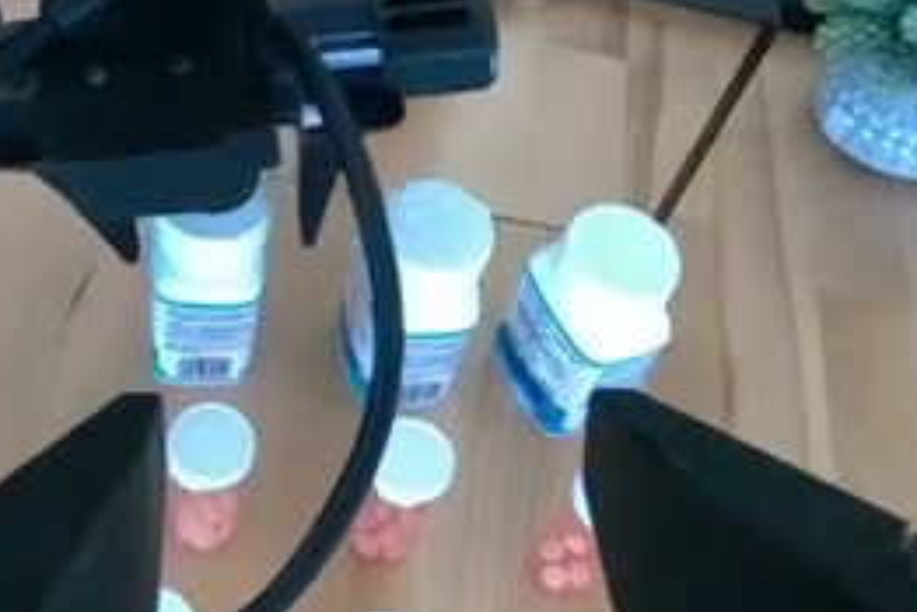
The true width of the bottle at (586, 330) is 0.057 meters.
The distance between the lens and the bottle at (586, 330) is 0.379 meters.
